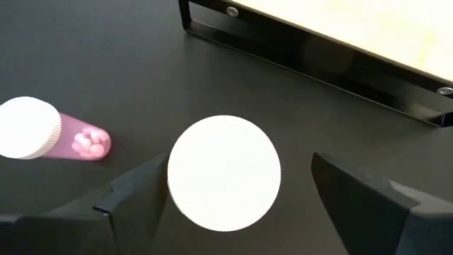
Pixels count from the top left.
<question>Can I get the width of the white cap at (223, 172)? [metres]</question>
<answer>about 0.042 m</answer>
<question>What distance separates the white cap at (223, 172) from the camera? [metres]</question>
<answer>about 0.086 m</answer>
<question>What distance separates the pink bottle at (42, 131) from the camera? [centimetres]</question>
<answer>about 9.6 cm</answer>
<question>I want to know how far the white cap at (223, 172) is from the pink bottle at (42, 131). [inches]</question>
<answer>about 3.0 in</answer>
